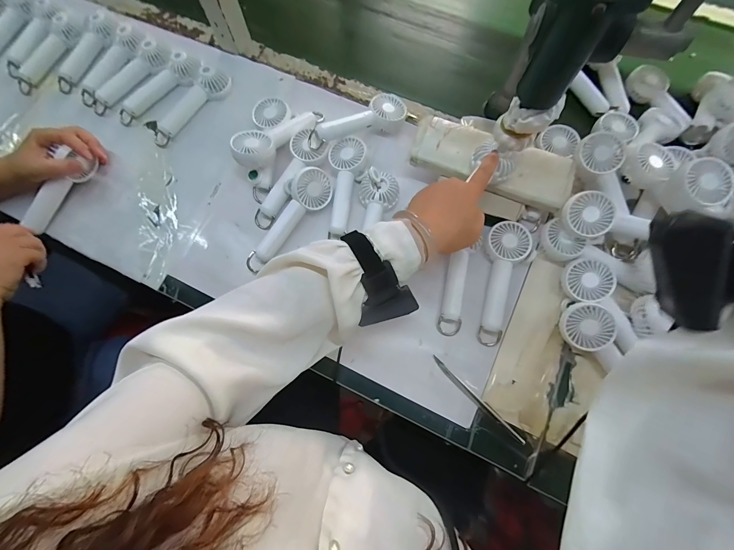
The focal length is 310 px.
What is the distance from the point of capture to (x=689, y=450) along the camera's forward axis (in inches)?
7.46

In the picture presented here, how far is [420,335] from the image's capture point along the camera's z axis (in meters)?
0.415

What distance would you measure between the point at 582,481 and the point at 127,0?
0.989 m

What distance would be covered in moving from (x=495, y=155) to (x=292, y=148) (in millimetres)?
283

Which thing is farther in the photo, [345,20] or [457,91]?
[345,20]

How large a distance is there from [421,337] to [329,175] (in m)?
0.277

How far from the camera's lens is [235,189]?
472 millimetres

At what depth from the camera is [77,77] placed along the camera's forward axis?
21.39 inches

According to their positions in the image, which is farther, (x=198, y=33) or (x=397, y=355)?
(x=198, y=33)

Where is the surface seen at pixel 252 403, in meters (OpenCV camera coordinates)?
(-0.106, 0.119, 0.290)

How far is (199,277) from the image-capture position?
0.449 metres

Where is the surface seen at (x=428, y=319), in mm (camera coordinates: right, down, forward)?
(83, 59, 419)

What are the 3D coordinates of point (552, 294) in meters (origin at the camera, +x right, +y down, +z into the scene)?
(0.249, 0.027, 0.421)

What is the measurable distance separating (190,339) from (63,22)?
701 mm

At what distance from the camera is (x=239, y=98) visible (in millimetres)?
526

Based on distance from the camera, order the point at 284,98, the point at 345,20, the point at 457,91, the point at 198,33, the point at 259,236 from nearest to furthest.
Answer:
the point at 259,236, the point at 284,98, the point at 198,33, the point at 457,91, the point at 345,20

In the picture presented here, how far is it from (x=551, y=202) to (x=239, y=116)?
49.3 centimetres

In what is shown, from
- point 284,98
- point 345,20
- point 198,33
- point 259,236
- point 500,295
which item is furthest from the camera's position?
point 345,20

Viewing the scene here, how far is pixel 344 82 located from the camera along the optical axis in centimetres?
53.7

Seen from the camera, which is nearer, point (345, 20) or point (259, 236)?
point (259, 236)

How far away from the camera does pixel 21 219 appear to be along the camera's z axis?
455 millimetres

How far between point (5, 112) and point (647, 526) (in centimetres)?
97.1

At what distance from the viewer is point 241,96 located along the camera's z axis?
526 mm
